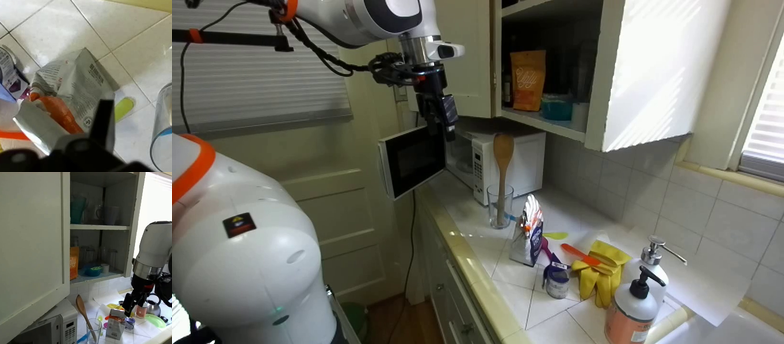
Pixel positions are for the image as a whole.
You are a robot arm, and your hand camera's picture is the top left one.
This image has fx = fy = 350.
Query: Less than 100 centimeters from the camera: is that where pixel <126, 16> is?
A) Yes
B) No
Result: A
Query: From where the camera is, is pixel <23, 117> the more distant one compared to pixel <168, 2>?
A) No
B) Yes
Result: A
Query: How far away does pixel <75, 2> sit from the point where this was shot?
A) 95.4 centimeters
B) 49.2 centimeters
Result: B
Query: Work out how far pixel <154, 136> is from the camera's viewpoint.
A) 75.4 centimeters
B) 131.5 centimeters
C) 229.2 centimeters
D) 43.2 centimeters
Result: D
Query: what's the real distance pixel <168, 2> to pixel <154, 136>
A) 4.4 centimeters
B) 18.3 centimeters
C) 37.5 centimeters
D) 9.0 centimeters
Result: B
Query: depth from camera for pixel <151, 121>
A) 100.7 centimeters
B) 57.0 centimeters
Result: B
